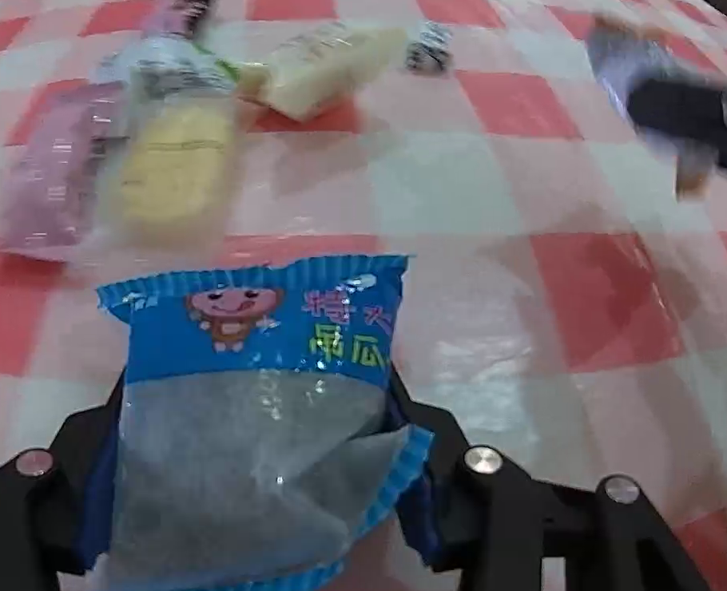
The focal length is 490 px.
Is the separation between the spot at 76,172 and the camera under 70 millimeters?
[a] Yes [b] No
b
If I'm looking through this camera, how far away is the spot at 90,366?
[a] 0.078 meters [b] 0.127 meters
b
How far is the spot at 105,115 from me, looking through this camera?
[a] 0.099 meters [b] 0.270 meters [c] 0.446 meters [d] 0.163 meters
d
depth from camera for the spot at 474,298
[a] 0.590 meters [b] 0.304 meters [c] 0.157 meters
c
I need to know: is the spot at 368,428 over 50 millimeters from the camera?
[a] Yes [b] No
a
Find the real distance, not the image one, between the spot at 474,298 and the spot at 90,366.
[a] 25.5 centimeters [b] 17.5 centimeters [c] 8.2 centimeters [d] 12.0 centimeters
d
